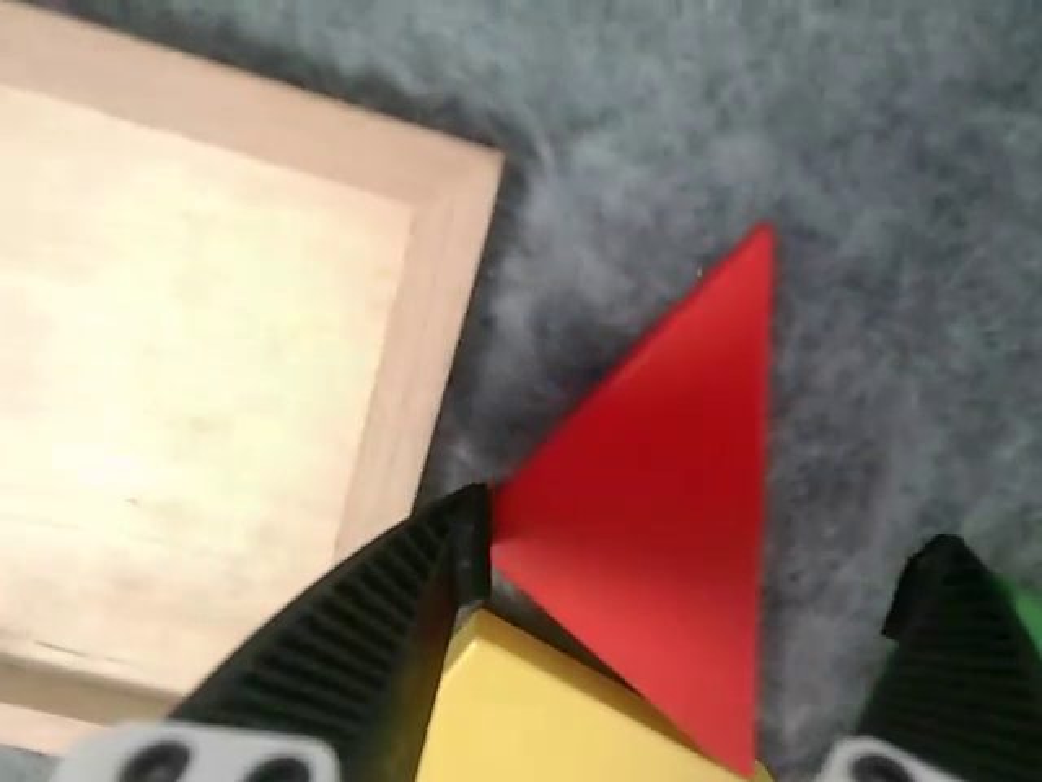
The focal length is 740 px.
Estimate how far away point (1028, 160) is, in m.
0.109
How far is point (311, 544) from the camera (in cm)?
12.9
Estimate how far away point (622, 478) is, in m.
0.115
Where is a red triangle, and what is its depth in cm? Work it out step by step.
Pixel: (630, 520)
Edges: (499, 491), (764, 502)
Span in the image = sqrt((764 - 499)^2 + (502 - 491)^2) = 265 px
Actual span: about 4.2 cm
Distance from the camera = focal length * actual span / span in the image = 740 * 4.2 / 265 = 11.7 cm
